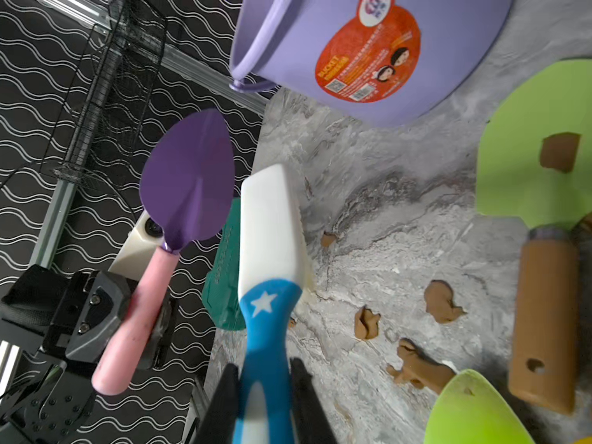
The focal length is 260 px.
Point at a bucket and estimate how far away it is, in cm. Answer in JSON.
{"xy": [377, 57], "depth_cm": 20.2}
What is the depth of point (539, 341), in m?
0.13
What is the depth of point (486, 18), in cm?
20.0
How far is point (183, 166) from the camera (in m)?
0.17
